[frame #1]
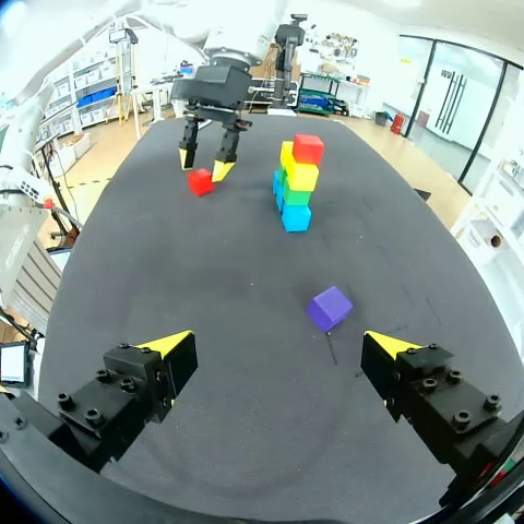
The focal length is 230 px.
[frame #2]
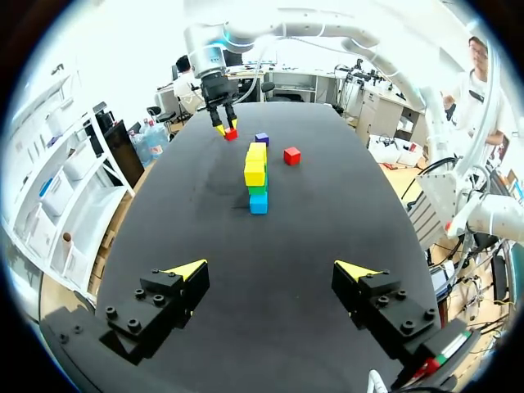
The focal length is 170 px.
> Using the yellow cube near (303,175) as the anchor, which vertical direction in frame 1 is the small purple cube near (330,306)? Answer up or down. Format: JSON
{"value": "down"}
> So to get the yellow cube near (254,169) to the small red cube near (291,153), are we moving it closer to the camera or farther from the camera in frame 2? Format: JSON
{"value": "farther"}
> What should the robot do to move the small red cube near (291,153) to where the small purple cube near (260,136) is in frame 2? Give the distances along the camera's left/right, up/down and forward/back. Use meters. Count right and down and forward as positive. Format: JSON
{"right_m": -0.080, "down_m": -0.063, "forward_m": 0.052}
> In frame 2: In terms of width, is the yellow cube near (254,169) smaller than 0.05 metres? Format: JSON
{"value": true}
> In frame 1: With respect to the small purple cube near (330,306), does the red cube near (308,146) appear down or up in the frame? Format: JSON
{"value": "up"}
